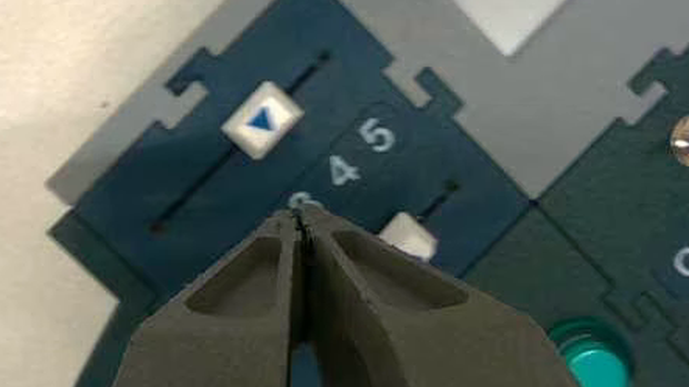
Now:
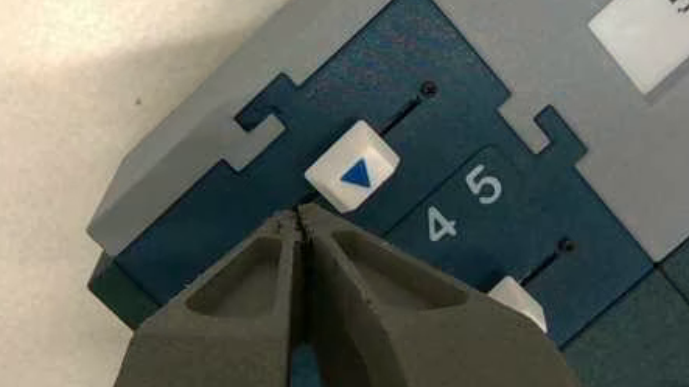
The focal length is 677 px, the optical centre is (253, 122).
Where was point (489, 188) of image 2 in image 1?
[381, 138]
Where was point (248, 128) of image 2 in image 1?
[177, 93]
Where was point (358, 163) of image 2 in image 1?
[260, 110]
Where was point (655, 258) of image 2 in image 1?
[531, 196]
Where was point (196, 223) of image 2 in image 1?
[137, 174]
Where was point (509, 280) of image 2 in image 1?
[403, 215]
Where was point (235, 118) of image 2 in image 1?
[166, 85]
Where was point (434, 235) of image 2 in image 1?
[338, 180]
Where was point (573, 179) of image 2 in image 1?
[452, 129]
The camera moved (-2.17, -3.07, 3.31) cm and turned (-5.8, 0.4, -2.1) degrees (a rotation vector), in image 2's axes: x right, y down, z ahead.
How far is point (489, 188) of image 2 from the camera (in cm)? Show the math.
In image 1: (381, 138)
Lens distortion: small
With the camera's turn undone = (381, 138) rotated by (5.8, -0.4, 2.1) degrees = (377, 74)
Disparity in y = 74 - 188 = -114 px
Pixels from centre = 74 - 122 = -48 px
Depth = (focal length * move down - pixels from centre * move ahead) / disparity = (677 * (-3.07) - (-48) * 3.31) / (-114) = (-2078.39 - (-158.88)) / (-114) = -1919.51 / (-114) = 16.8 cm
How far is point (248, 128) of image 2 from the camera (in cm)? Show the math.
In image 1: (177, 93)
Lens distortion: small
With the camera's turn undone = (177, 93) rotated by (5.8, -0.4, 2.1) degrees = (174, 21)
Disparity in y = 21 - 128 = -107 px
Pixels from centre = 21 - 122 = -101 px
Depth = (focal length * move down - pixels from centre * move ahead) / disparity = (677 * (-3.07) - (-101) * 3.31) / (-107) = (-2078.39 - (-334.31)) / (-107) = -1744.08 / (-107) = 16.3 cm
